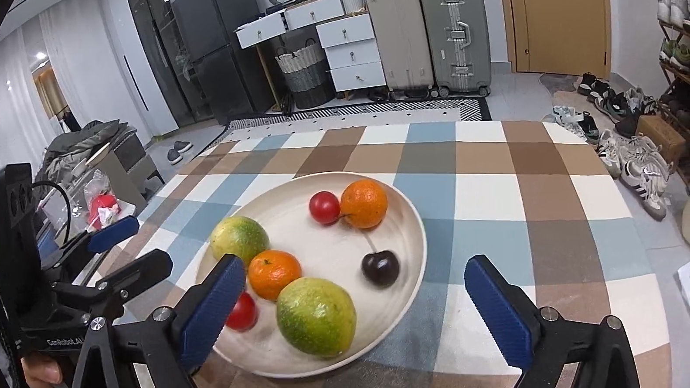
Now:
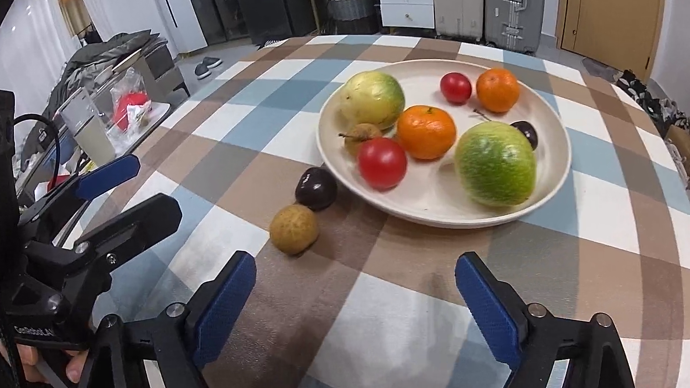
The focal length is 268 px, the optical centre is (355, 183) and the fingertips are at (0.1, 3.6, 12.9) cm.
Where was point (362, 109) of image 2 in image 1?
[226, 252]
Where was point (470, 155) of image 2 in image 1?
[285, 315]
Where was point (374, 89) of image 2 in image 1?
[231, 236]
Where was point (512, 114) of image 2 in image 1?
[385, 226]
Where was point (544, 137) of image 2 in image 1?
[411, 254]
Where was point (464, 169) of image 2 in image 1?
[283, 326]
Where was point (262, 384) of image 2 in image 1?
out of view
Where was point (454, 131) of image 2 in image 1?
[299, 272]
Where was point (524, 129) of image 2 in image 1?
[378, 259]
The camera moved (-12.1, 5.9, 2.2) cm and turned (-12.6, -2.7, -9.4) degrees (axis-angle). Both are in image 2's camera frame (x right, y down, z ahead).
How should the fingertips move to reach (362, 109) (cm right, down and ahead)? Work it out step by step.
Same point in image 1: (226, 252)
Lens distortion: too large to triangulate
Depth by eye ≈ 20.8 cm
Right of the camera ≈ 0.6 cm
Down from the camera ≈ -5.9 cm
From the fingertips = (right, down, depth) - fingertips = (0.6, -5.9, 20.8) - (0.1, 3.6, 12.9) = (0.5, -9.5, 7.9) cm
Between the fingers? no
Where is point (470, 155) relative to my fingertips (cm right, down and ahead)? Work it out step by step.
Same point in image 1: (285, 315)
Lens distortion: too large to triangulate
Depth by eye ≈ 14.9 cm
Right of the camera ≈ 6.8 cm
Down from the camera ≈ -1.7 cm
From the fingertips = (right, down, depth) - fingertips = (6.8, -1.7, 14.9) - (0.1, 3.6, 12.9) = (6.7, -5.3, 2.0) cm
Between the fingers? no
